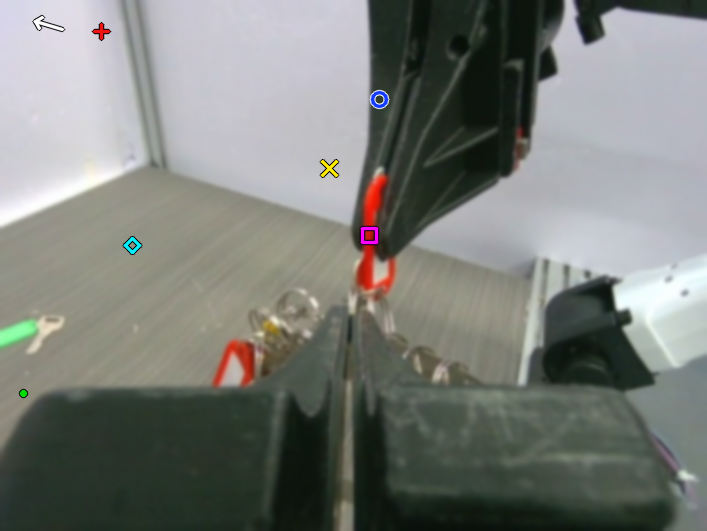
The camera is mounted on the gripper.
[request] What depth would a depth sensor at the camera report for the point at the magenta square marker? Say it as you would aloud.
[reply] Sixteen centimetres.
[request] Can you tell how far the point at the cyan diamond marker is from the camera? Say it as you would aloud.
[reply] Sixty centimetres.
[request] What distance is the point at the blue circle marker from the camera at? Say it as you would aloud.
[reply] Seventeen centimetres.
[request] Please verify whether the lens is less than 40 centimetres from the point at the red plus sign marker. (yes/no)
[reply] No.
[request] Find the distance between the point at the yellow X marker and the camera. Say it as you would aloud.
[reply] Seventy-three centimetres.
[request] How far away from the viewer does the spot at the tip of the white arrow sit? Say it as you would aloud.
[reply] Sixty centimetres.
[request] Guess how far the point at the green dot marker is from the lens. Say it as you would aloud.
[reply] Thirty-nine centimetres.
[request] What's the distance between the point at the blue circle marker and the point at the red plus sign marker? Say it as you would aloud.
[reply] Seventy-three centimetres.
